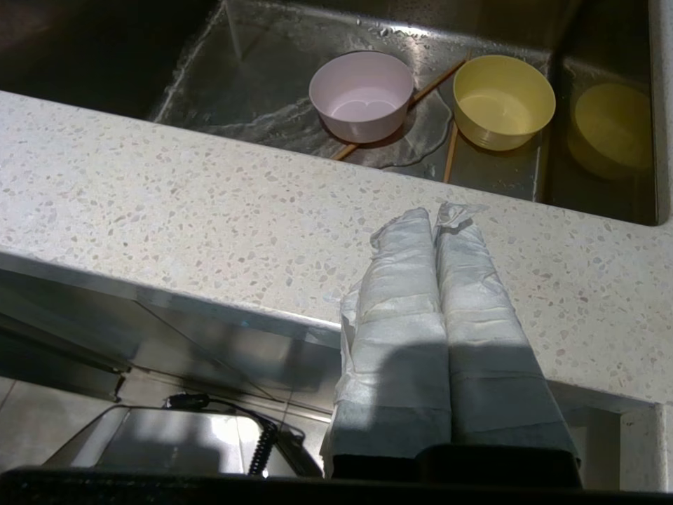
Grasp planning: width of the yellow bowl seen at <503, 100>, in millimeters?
about 119 millimeters
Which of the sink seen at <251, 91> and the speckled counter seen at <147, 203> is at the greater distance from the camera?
the sink
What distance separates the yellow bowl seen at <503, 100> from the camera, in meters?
about 0.557 meters
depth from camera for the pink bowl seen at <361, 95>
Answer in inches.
about 21.9 inches
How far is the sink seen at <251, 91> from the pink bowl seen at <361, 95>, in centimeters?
about 14.0 centimeters
